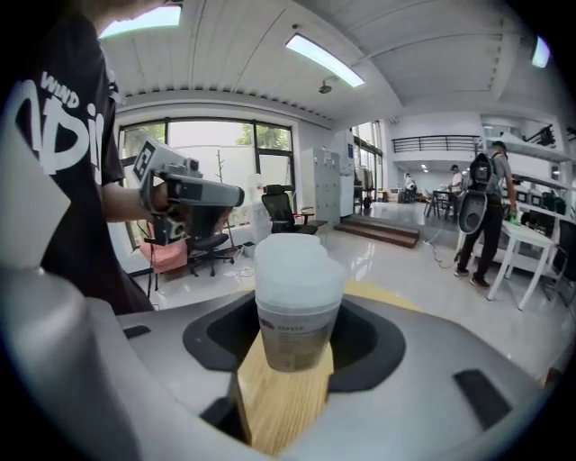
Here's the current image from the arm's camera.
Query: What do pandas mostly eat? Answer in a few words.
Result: Mostly bamboo
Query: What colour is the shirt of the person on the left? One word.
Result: Black
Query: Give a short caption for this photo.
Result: Gripper around a cup in a bright workspace
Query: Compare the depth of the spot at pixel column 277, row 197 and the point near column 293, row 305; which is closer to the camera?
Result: The point near column 293, row 305.
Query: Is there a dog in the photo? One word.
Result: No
